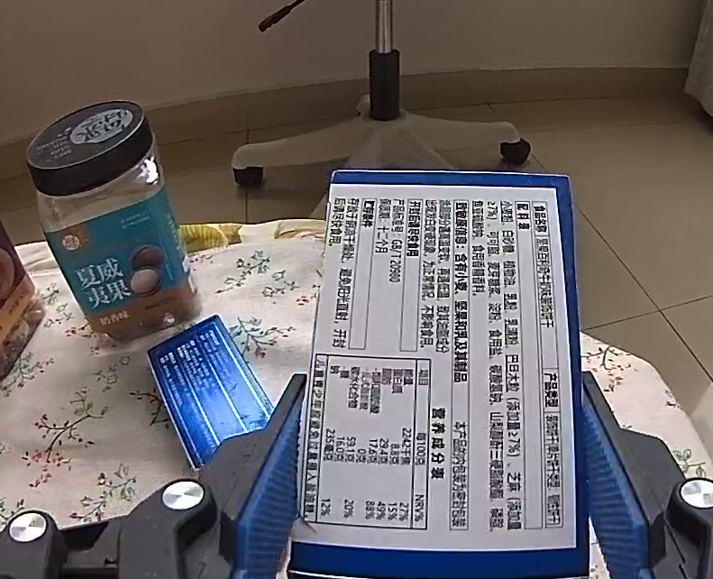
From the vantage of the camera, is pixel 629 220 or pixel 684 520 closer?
pixel 684 520

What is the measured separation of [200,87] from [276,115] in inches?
7.53

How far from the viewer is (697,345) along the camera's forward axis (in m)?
0.695

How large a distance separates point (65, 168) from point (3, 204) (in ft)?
3.411

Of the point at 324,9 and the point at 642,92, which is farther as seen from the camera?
the point at 642,92

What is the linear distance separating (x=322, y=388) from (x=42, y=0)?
4.088 ft

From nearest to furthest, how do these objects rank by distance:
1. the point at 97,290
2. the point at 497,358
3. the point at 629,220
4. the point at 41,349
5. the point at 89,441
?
the point at 497,358
the point at 89,441
the point at 97,290
the point at 41,349
the point at 629,220

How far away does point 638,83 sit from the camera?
4.247 ft

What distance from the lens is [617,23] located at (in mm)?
1195

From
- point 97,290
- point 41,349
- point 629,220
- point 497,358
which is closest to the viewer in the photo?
point 497,358

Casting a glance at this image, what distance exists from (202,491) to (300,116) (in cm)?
124.5

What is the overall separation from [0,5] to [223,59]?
55.4 cm

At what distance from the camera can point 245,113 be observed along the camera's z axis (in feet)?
3.991

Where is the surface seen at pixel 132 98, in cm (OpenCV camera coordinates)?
(-52.3, -41.9, 114.7)

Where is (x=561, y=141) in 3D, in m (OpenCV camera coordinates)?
(0.447, -0.327, 1.138)

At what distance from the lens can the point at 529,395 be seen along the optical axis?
0.102 m

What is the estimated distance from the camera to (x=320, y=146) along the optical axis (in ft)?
3.088

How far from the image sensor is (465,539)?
0.301 feet

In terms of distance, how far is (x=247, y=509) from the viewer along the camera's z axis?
0.265 feet

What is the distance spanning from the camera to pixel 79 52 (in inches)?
41.01

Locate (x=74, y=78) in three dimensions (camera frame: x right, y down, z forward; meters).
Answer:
(-0.656, -0.453, 1.078)

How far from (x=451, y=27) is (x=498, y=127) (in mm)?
330

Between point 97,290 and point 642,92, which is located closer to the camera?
point 97,290
